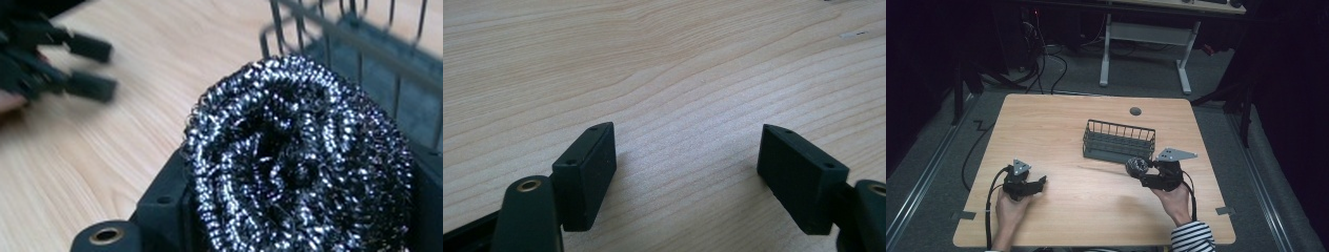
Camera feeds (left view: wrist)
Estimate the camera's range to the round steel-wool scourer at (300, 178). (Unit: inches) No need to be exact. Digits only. 3
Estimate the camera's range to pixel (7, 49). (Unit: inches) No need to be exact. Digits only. 13
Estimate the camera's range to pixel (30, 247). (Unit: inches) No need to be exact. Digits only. 11
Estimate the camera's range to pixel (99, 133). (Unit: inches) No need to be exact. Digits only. 14
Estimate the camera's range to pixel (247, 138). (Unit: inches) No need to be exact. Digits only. 3
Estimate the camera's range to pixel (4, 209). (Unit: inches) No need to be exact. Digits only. 12
